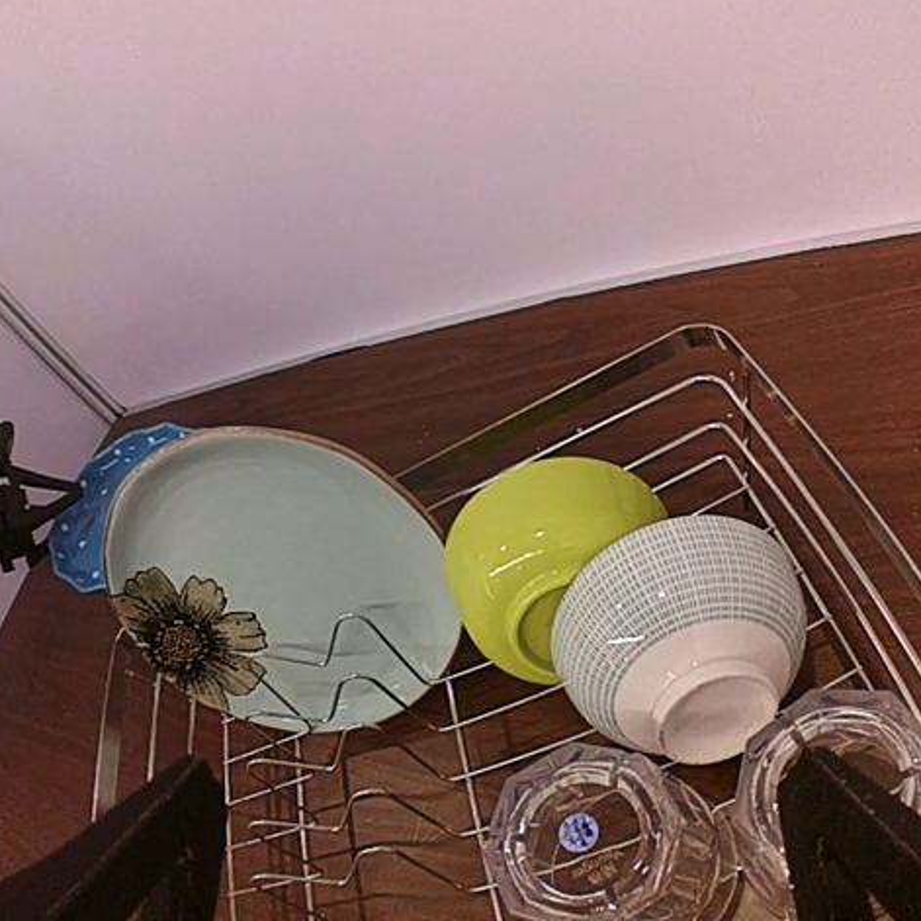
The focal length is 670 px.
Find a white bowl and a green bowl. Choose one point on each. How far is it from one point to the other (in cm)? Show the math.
White bowl: at (681, 638), depth ≈ 22.2 cm
Green bowl: at (525, 540), depth ≈ 27.7 cm
Gap in the image plane ≈ 6.0 cm
Depth gap = 27.7 − 22.2 = 5.5 cm
Distance = √(gap in the image plane² + depth gap²) = √(6.0² + 5.5²) = 8.1 cm
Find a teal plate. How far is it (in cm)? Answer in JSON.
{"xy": [280, 570], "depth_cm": 33.1}
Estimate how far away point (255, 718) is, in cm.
36.5
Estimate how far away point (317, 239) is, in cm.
62.2
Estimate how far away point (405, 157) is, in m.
0.535
